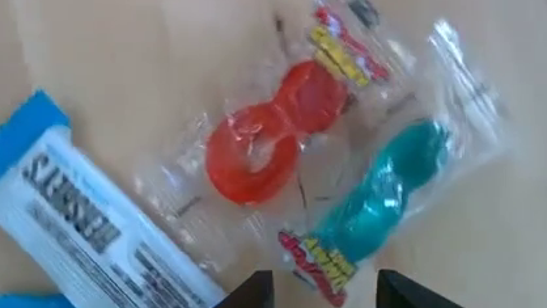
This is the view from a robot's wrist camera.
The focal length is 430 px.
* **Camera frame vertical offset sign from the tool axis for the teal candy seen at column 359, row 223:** Up
